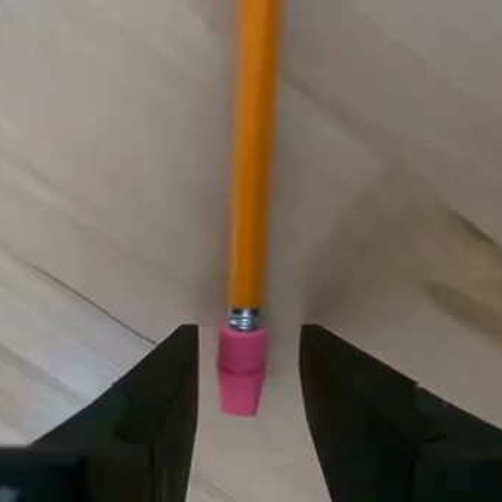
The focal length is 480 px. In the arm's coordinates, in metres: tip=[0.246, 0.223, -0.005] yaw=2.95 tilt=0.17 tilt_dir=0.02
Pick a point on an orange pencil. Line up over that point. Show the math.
Orange pencil: pixel (244, 336)
Where the gripper would land: (257, 344)
Offset right in the picture ~ -0.003 m
Offset up in the picture ~ 0.004 m
Picture right, in the arm's axes = (cos(yaw), sin(yaw)) = (cos(2.95), sin(2.95)) = (-0.982, 0.190)
Picture up, in the arm's axes = (-sin(yaw), cos(yaw)) = (-0.190, -0.982)
Move = offset right * picture right + offset up * picture up = -0.003 * (-0.982, 0.190) + 0.004 * (-0.190, -0.982) = (0.002, -0.004) m
Goal = tip + move = (0.246, 0.223) + (0.002, -0.004) = (0.248, 0.219) m
Distance to move = sqrt(0.002**2 + (-0.004)**2) = 0.004 m
Lined up before moving (within 0.02 m)? 0.004 < 0.02, so yes
